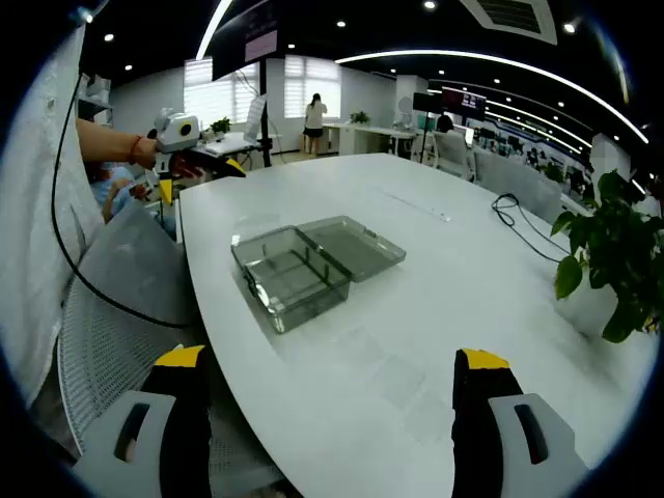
Query: Estimate the distance from the camera to the spot at column 354, row 319.
Result: 27.2 centimetres
Query: Give the 3D distance separating the spot at column 455, row 144 and the spot at column 311, row 411.
Result: 219.7 centimetres
Query: How far do you reckon the spot at column 443, row 253 is from the spot at column 367, row 336?
Result: 25.0 centimetres
